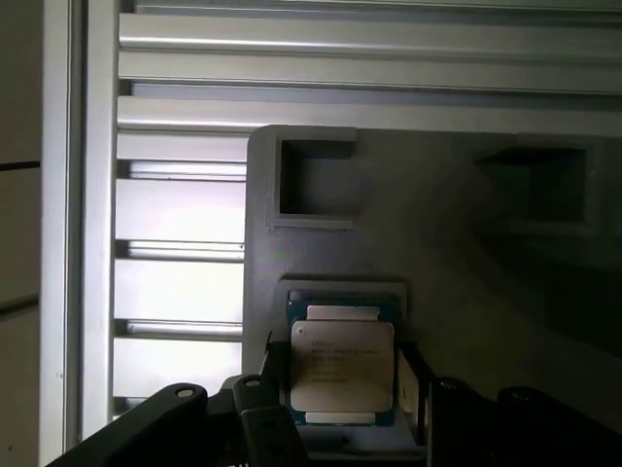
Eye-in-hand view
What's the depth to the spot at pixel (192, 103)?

18.7 cm

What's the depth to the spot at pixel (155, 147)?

18.8 cm

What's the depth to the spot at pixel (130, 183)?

18.8 cm

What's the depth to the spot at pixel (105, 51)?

18.6 cm

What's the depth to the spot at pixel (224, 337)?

19.2 cm

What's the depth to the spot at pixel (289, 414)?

9.2 cm

